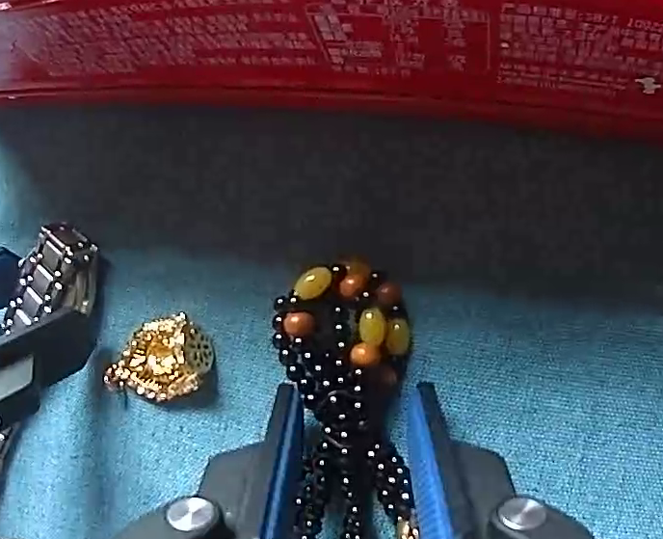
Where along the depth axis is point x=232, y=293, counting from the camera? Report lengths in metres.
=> 0.141
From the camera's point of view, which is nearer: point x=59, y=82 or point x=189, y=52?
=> point x=189, y=52
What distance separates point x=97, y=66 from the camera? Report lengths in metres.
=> 0.135
